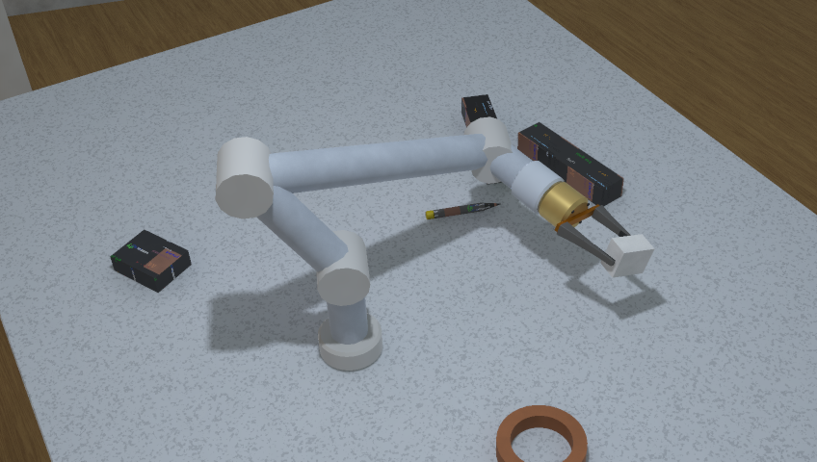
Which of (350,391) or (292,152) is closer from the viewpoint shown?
(292,152)

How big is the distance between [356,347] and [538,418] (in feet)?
0.835

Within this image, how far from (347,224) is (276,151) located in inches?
9.17

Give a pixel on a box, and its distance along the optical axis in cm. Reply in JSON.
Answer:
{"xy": [570, 164], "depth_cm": 163.7}

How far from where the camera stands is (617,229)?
1.396 m

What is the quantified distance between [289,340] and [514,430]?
345 millimetres

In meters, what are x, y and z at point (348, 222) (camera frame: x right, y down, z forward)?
(-0.093, -0.013, 1.611)

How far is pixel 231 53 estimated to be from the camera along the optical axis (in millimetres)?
2000

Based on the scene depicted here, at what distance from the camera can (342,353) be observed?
136.2 cm

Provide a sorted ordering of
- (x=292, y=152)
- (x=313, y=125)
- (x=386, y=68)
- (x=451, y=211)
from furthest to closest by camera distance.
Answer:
(x=386, y=68) → (x=313, y=125) → (x=451, y=211) → (x=292, y=152)

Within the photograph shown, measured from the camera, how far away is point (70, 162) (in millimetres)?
1758

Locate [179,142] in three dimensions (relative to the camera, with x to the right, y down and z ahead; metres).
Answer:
(-0.394, -0.152, 1.787)

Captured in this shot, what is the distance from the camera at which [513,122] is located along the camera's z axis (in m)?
1.791

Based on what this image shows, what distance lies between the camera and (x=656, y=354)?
4.538ft

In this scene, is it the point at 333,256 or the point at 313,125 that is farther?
the point at 313,125

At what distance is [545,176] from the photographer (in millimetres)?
1405

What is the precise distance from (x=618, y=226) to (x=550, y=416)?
0.921 ft

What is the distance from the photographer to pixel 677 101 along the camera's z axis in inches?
130.06
